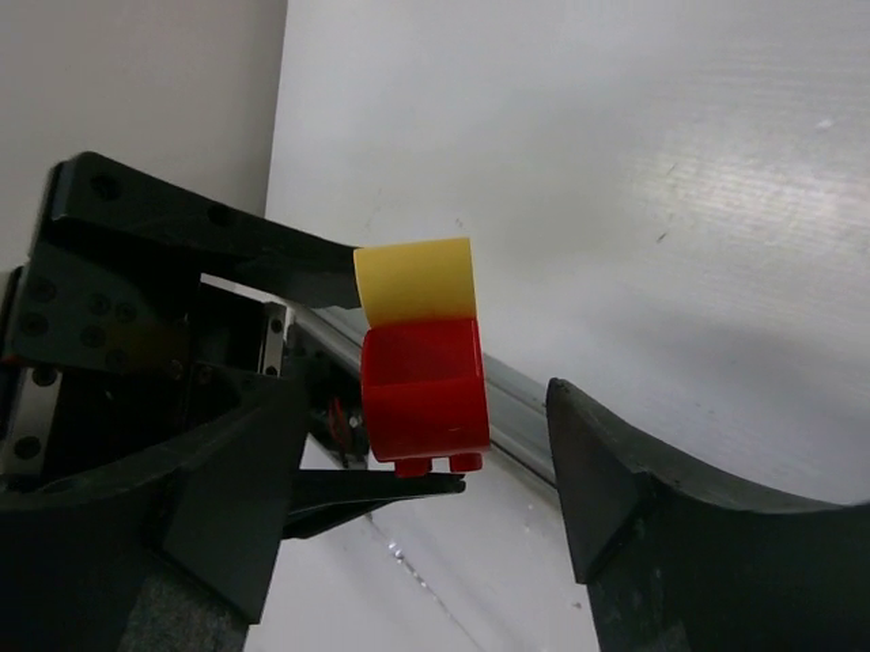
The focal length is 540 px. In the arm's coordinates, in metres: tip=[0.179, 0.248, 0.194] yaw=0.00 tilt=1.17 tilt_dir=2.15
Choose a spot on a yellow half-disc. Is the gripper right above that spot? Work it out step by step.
Yellow half-disc: pixel (418, 281)
Spot straight below the gripper: (426, 390)
Offset right in the picture ≈ 0.000 m
Offset up in the picture ≈ 0.030 m
Picture right, in the arm's axes = (cos(yaw), sin(yaw)) = (cos(0.00), sin(0.00)) = (1.000, 0.000)
Picture up, in the arm's axes = (-sin(yaw), cos(yaw)) = (0.000, 1.000)
Move = offset right × picture right + offset up × picture up = 0.000 × (1.000, 0.000) + 0.030 × (0.000, 1.000) = (0.000, 0.030) m
New position = tip + move = (0.179, 0.248) + (0.000, 0.030) = (0.179, 0.278) m
Distance to move = √(0.000² + 0.030²) = 0.030 m
Lined up (within 0.02 m)? 0.030 ≥ 0.02, so no
